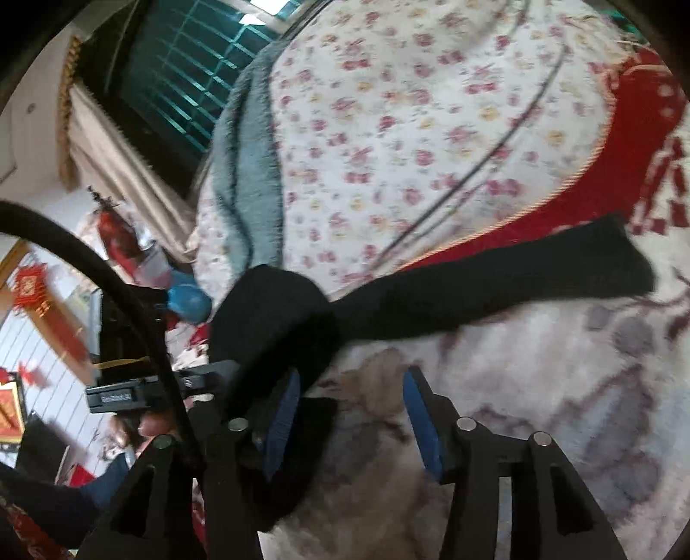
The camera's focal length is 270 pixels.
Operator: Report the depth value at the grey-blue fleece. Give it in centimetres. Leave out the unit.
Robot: 54.9
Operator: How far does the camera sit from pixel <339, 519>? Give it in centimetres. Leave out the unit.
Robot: 12.7
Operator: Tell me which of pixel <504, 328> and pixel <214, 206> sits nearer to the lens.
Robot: pixel <504, 328>
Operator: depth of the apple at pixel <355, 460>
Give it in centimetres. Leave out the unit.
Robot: not found
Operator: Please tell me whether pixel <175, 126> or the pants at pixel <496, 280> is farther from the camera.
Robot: pixel <175, 126>
